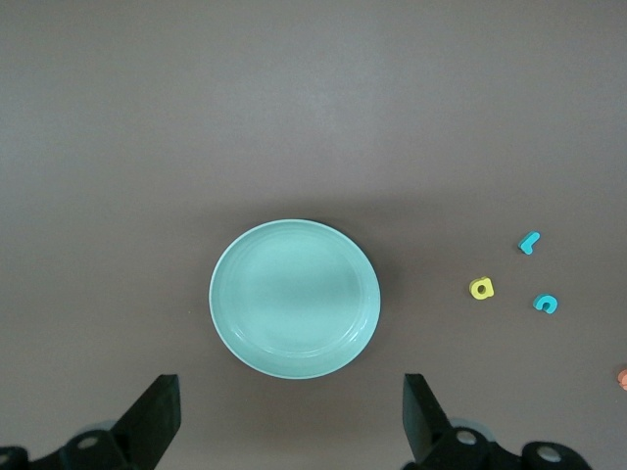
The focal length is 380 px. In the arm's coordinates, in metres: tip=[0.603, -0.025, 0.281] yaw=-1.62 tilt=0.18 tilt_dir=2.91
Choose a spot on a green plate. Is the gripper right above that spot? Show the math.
Green plate: pixel (295, 296)
Where the gripper would land: (314, 231)
Gap right in the image ≈ -0.026 m
Gap up in the image ≈ -0.081 m
Image right, in the arm's axes = (cos(yaw), sin(yaw)) = (cos(-1.62), sin(-1.62)) = (-0.049, -0.999)
Image up, in the arm's axes = (-sin(yaw), cos(yaw)) = (0.999, -0.049)
Move = gap right × image right + gap up × image up = -0.026 × (-0.049, -0.999) + (-0.081) × (0.999, -0.049) = (-0.080, 0.030) m
New position = tip + move = (0.603, -0.025) + (-0.080, 0.030) = (0.523, 0.005) m
Length of the move = √((-0.080)² + 0.030²) = 0.085 m
Lined up (within 0.02 m)? 0.085 ≥ 0.02, so no
